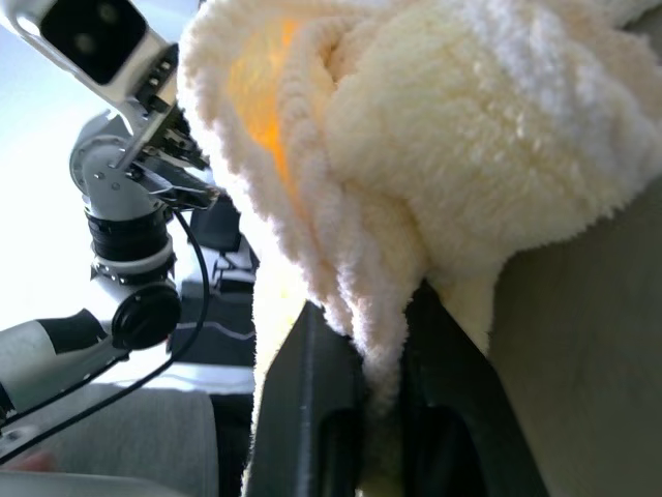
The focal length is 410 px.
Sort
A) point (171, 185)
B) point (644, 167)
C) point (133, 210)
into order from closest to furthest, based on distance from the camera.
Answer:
point (644, 167)
point (171, 185)
point (133, 210)

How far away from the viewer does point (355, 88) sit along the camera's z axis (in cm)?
7.0

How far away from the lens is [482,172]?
0.063 meters

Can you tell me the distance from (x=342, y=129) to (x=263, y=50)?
2.4 cm

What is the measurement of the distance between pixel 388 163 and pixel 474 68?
0.065 feet

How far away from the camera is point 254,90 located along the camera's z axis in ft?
0.231

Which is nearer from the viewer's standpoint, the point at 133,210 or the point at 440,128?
the point at 440,128

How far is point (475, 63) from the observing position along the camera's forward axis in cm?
6.3

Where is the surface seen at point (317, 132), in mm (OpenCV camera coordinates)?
(-2, -19, 67)

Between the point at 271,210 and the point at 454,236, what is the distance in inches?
1.21

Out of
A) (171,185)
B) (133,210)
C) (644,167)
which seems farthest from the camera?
(133,210)

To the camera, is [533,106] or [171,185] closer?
[533,106]

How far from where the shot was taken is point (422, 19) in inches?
2.81

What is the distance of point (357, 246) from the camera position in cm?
6.3

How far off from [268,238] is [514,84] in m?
0.044

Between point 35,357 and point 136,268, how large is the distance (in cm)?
10.6

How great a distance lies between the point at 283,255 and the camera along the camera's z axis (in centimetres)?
6.3

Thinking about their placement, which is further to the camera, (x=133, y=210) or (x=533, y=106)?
(x=133, y=210)

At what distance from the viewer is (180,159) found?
0.204 m

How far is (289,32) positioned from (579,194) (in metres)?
0.060

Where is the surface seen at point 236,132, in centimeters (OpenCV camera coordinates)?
(-1.4, -1.8, 6.3)

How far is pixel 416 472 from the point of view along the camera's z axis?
61mm

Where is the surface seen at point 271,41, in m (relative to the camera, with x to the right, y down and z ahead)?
(-0.010, -0.039, 0.076)
